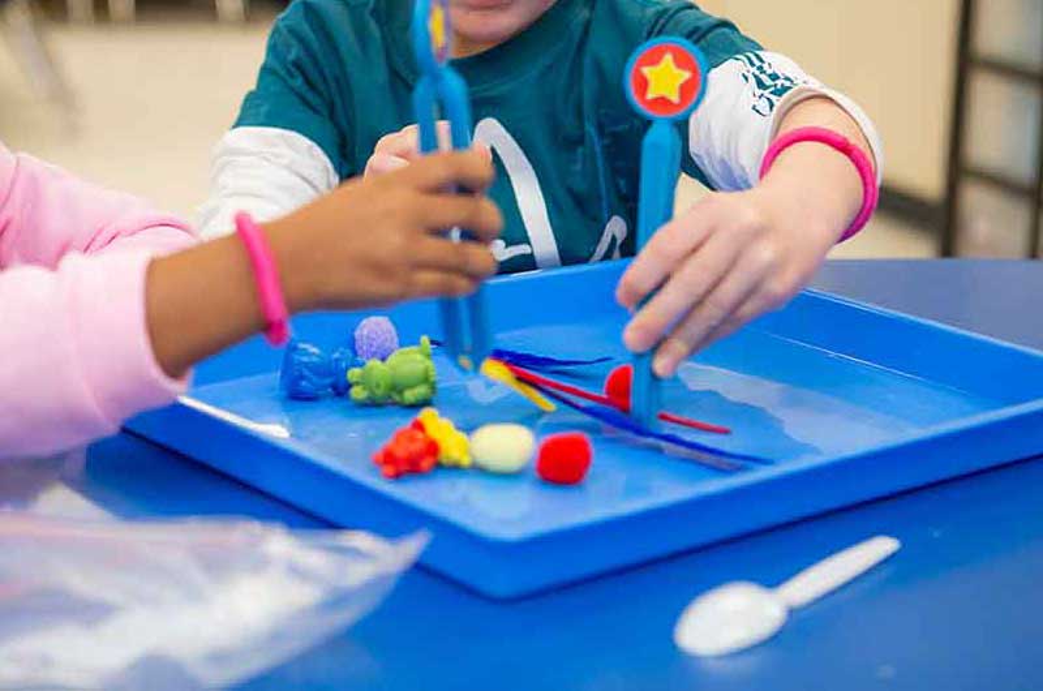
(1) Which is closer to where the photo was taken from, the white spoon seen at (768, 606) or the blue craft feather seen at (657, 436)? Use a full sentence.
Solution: From the camera's viewpoint, the closer of the white spoon seen at (768, 606) and the blue craft feather seen at (657, 436) is the white spoon.
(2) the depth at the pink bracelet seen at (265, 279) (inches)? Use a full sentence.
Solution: The pink bracelet seen at (265, 279) appears at a camera distance of 39.3 in.
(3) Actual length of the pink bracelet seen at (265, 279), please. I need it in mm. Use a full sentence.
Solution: Taking its longest dimension, the pink bracelet seen at (265, 279) measures about 54 mm.
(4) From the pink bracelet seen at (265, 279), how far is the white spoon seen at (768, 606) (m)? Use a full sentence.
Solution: The estimated distance from the white spoon seen at (768, 606) to the pink bracelet seen at (265, 279) is 0.237 m.
